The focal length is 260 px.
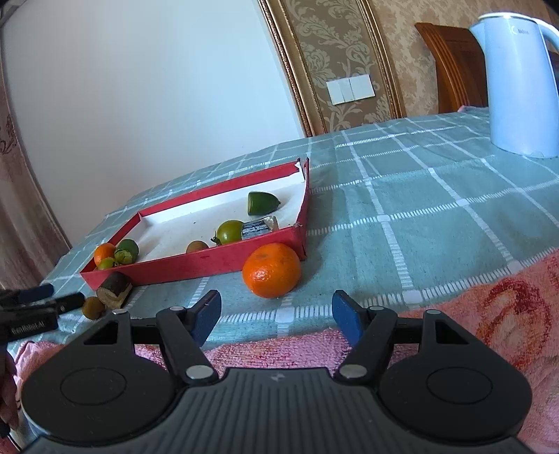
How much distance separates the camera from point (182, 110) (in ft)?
2.826

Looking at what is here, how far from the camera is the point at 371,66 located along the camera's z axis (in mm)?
778

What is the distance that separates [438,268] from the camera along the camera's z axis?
0.546 ft

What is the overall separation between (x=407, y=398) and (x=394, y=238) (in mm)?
189

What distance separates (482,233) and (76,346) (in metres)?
0.266

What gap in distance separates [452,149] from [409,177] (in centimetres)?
13.8

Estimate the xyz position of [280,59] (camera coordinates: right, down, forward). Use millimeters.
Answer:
(10, -589, 744)

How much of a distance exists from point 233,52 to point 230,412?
1.035 m

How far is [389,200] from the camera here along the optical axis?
269mm

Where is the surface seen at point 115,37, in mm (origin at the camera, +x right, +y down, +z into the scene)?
(-650, -789, 675)

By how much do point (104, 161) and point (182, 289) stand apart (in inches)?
38.09

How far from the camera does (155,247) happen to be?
1.170 ft

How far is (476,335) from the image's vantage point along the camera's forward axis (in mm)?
100

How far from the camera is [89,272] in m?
0.281

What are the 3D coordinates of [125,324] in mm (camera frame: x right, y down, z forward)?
(-50, 30, 73)

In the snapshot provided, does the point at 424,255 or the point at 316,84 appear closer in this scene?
the point at 424,255

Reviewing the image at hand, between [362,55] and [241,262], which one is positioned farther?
[362,55]

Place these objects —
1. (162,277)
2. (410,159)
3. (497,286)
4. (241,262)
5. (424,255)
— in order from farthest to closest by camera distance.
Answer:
(410,159), (162,277), (241,262), (424,255), (497,286)

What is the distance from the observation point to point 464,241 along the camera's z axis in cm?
17.6

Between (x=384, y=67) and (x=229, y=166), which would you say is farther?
(x=384, y=67)

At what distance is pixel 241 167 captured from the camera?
61.3 cm

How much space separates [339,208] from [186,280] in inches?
7.27

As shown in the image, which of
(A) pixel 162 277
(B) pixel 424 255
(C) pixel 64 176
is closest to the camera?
(B) pixel 424 255
